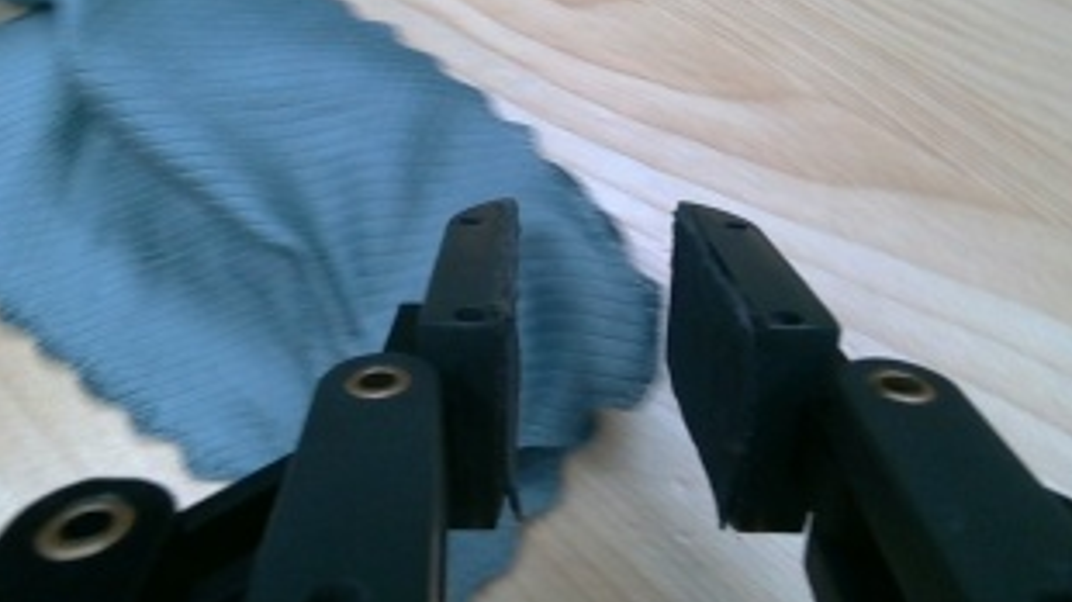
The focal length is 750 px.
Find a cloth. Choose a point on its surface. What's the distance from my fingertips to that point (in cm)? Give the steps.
Where the fingertips would meet: pixel (593, 299), depth: about 11.2 cm
Cloth: pixel (188, 160), depth: about 16.2 cm
Ahead = object depth - fingertip depth = 16.2 - 11.2 = 5.0 cm
Right of the fingertips: about -8.3 cm
Down from the fingertips: about -2.6 cm
Total distance = sqrt(ahead^2 + right^2 + down^2) = sqrt(5.0^2 + (-8.3)^2 + (-2.6)^2) = 10.0 cm
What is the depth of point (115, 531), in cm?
5.8
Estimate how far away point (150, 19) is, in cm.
18.0
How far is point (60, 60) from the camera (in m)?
0.180
